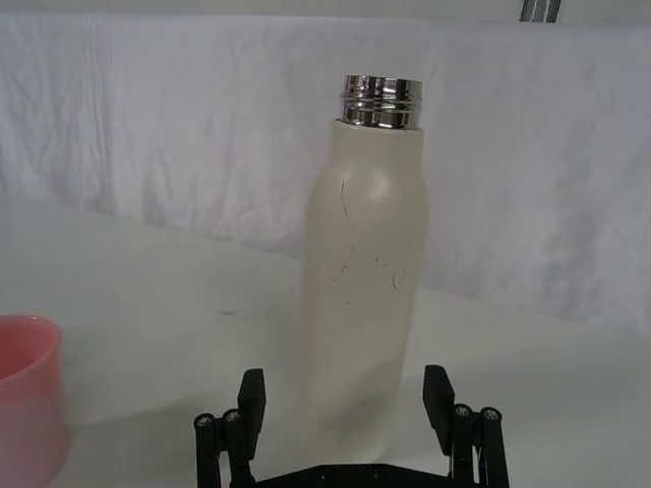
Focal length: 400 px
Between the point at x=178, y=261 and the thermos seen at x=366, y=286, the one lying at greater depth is the point at x=178, y=261.
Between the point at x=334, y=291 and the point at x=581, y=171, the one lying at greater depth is the point at x=581, y=171.
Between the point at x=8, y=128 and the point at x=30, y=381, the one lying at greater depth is the point at x=8, y=128.
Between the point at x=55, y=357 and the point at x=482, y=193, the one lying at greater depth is the point at x=482, y=193.
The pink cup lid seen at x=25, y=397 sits 19.1 cm from the camera.
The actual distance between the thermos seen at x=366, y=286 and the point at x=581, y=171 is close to 38.8 cm.
